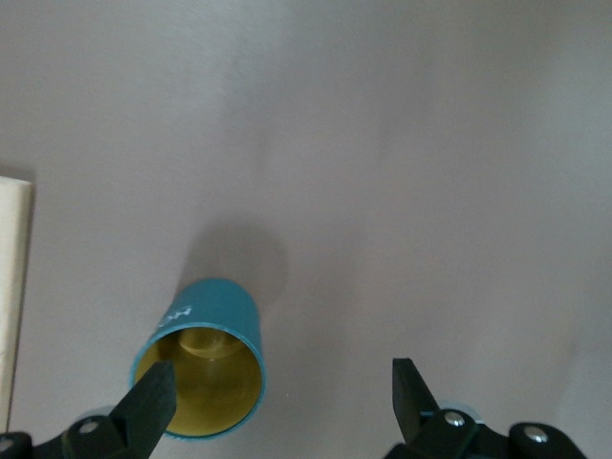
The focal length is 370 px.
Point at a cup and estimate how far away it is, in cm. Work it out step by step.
Position in the image: (220, 404)
Edge pixels: (157, 328), (261, 398)
Size in the image = √((261 - 157)² + (398 - 328)²) = 125 px
Actual size ≈ 7.9 cm
Distance from the camera = focal length × actual size / size in the image = 370 × 7.9 / 125 = 23.4 cm
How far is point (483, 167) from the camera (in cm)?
33.1
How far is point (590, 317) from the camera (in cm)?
38.3
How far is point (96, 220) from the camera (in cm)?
28.6
